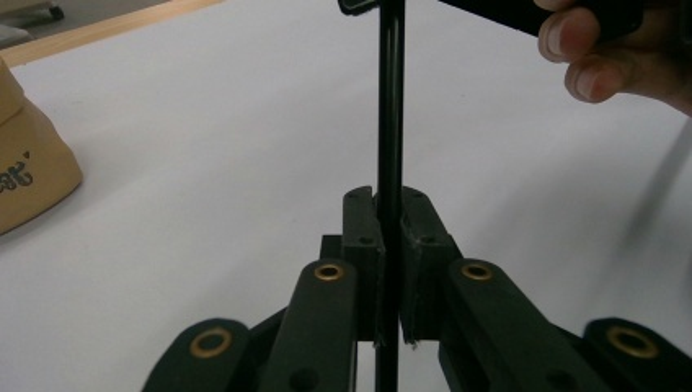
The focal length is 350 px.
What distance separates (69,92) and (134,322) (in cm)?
23.0

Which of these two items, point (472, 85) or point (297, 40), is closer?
point (472, 85)

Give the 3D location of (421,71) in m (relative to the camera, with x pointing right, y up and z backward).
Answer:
(0.070, 0.114, -0.323)

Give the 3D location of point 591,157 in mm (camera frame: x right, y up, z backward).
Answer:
(178, 27, -253)

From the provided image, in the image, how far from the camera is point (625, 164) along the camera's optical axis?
0.817 ft

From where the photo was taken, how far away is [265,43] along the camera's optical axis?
35.3 cm

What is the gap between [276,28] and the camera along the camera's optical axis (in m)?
0.374

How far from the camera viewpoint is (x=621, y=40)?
0.485 feet

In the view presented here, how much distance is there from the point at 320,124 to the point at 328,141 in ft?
0.065

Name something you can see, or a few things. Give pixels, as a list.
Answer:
- thin black pen (390,123)

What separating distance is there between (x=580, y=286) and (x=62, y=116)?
0.372 meters

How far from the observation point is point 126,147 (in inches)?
9.89

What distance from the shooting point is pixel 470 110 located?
28.7 cm

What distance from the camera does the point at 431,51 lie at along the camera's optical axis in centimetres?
34.7

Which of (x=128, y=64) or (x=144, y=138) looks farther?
(x=128, y=64)

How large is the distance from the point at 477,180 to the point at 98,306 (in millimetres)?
230

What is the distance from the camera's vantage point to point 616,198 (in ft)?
0.748

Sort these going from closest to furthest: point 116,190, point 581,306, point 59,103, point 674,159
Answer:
point 581,306 < point 116,190 < point 674,159 < point 59,103
